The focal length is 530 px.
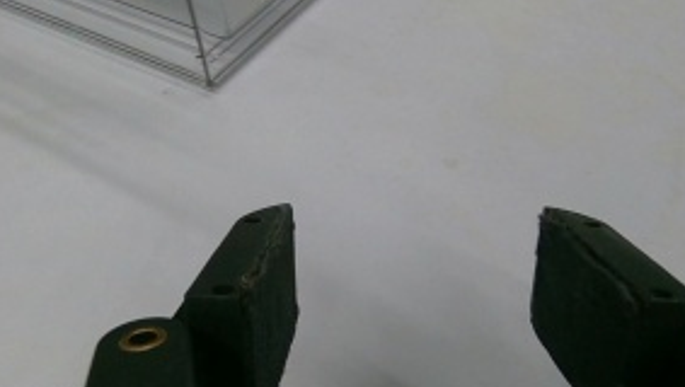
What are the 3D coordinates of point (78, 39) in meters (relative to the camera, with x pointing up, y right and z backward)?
(0.064, -0.110, -0.231)

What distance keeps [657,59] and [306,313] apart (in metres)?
0.183

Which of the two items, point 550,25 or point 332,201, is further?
point 550,25

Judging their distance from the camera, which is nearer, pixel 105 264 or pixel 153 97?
pixel 105 264

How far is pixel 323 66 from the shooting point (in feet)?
0.711

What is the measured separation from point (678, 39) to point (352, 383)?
0.208m

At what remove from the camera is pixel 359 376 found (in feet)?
0.450

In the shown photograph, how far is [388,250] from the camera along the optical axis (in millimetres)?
161

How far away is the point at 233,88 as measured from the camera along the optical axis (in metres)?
0.209

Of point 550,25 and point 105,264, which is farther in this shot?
point 550,25

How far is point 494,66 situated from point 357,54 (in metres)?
0.057

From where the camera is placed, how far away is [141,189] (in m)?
0.178

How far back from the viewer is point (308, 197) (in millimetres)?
175

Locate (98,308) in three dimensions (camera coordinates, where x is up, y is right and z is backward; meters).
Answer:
(-0.033, -0.069, -0.151)

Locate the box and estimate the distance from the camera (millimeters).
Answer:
[151, 1], 248 millimeters

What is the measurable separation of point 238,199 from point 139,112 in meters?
0.059

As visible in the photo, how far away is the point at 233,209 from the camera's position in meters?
0.172

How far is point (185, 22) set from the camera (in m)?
0.237
